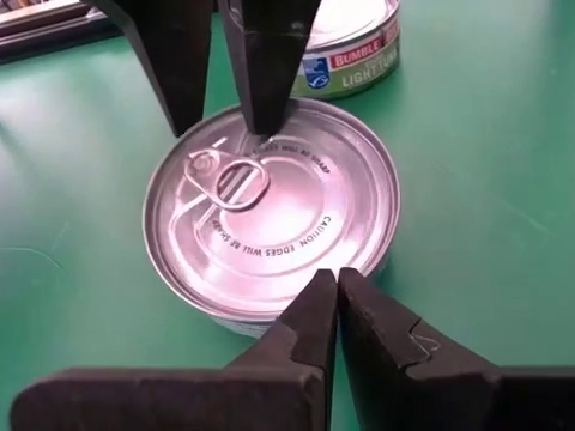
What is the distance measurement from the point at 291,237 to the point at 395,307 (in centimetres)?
4.6

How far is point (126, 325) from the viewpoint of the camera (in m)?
0.144

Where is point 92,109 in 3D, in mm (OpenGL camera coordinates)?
(-124, 67, -251)

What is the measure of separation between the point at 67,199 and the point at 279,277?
14.2 cm

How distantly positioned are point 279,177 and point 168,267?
0.146 ft

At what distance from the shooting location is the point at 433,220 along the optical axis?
5.46 inches

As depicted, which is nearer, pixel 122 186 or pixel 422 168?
pixel 422 168

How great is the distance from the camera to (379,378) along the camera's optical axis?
6.8 centimetres

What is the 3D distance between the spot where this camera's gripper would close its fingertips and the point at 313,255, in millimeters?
12

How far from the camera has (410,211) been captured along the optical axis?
0.144 m

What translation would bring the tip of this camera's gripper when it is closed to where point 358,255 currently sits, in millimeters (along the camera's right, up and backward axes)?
(6, 8, -4)

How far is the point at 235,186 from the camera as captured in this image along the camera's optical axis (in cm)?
12.7

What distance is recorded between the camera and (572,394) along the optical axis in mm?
34

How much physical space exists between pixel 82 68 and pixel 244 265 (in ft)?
0.840

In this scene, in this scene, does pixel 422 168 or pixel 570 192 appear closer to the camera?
pixel 570 192

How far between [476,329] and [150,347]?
4.22 inches

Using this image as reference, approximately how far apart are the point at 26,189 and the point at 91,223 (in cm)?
6.1

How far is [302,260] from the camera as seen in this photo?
0.376 feet

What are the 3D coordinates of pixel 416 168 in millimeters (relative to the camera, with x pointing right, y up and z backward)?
(53, 19, -156)

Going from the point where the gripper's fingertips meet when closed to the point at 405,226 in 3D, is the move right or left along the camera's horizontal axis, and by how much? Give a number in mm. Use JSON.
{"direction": "right", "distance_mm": 29}

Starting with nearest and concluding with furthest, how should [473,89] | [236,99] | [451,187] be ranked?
[451,187] → [473,89] → [236,99]

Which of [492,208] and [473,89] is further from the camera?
[473,89]

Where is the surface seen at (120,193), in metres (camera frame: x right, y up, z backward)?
(-0.081, 0.011, -0.193)

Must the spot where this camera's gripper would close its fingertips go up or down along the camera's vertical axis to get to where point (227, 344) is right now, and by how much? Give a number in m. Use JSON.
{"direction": "down", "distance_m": 0.023}

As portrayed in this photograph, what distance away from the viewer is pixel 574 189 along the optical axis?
0.434 ft

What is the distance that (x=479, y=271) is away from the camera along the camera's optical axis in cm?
12.3

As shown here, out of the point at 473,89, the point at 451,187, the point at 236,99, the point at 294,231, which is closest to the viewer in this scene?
the point at 294,231
